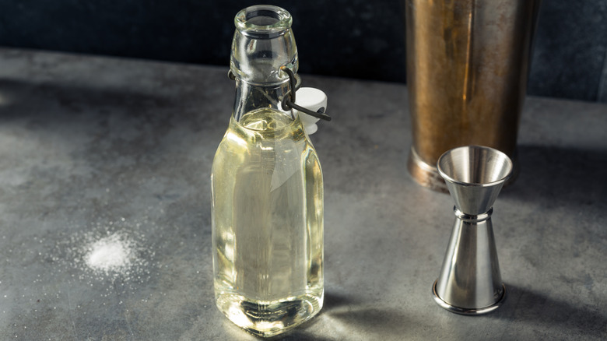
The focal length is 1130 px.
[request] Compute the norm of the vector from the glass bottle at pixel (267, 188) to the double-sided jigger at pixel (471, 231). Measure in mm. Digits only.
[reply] 130
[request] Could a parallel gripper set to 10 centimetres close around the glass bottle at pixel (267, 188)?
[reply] Yes.
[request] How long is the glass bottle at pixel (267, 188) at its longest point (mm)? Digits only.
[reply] 185
